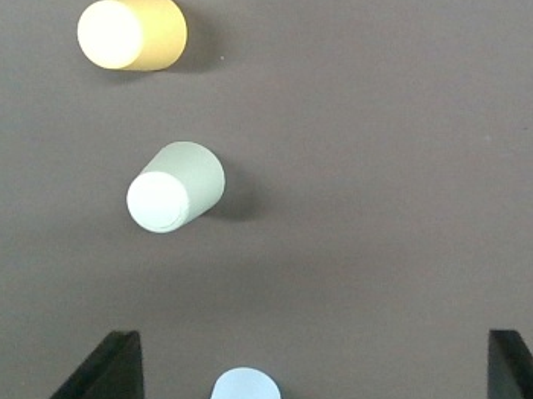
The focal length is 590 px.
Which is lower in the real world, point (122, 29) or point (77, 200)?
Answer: point (77, 200)
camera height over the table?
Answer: 564 millimetres
